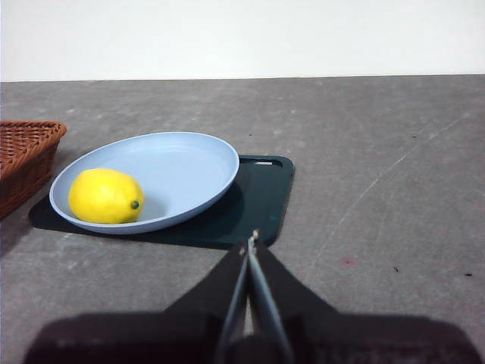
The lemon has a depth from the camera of 30.1 centimeters.
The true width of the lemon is 6.6 centimeters.
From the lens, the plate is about 42.3 centimeters away.
